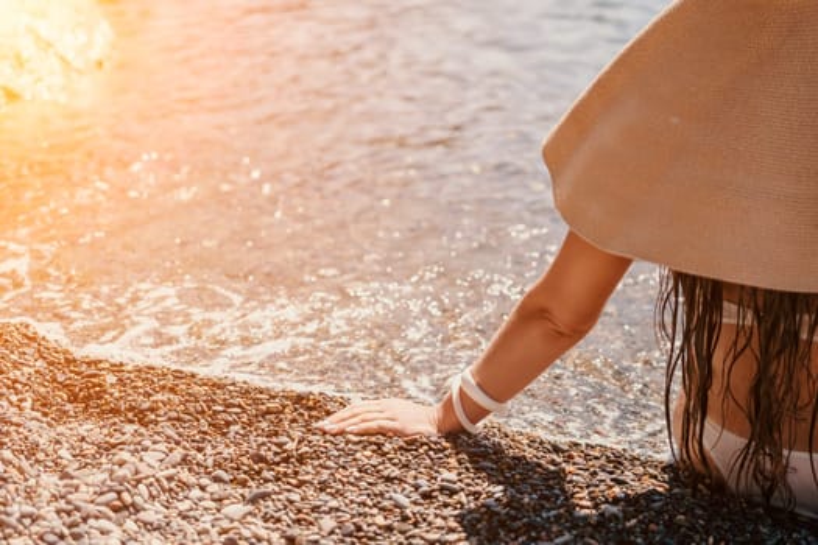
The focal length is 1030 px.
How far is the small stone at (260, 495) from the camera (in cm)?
301.8
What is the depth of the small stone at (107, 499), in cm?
286.3
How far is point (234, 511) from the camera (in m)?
2.94
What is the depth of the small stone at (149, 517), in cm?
285.2
